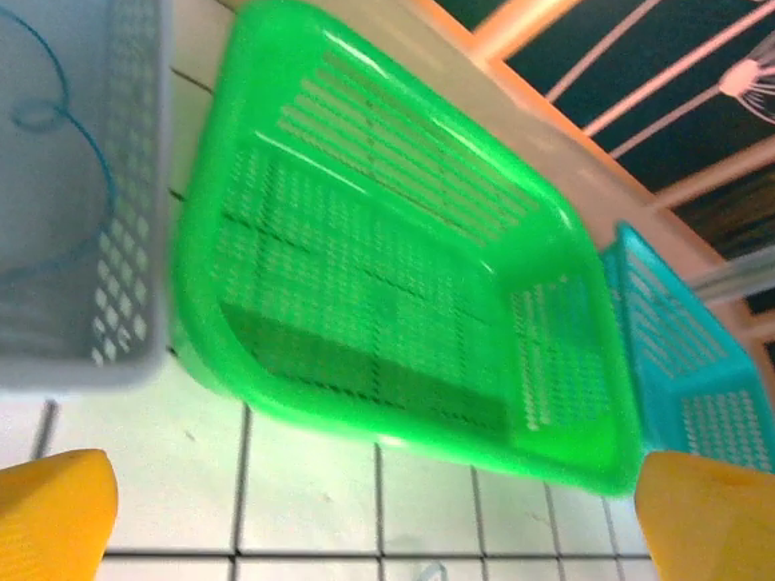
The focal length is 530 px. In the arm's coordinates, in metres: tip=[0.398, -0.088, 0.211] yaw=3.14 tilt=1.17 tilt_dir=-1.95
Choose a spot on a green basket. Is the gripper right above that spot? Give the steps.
Green basket: at (385, 281)
Going straight down, the gripper lands at: (59, 555)
Error right in the image ≈ 0.179 m
Error up in the image ≈ 0.207 m
Image right, in the arm's axes = (cos(yaw), sin(yaw)) = (cos(3.14), sin(3.14)) = (-1.000, 0.002)
Image up, in the arm's axes = (-sin(yaw), cos(yaw)) = (-0.002, -1.000)
Move = error right · image right + error up · image up = 0.179 · (-1.000, 0.002) + 0.207 · (-0.002, -1.000) = (-0.179, -0.207) m
New position = tip + move = (0.398, -0.088) + (-0.179, -0.207) = (0.219, -0.295) m
Length of the move = √((-0.179)² + (-0.207)²) = 0.274 m
Lined up (within 0.02 m)? 0.274 ≥ 0.02, so no
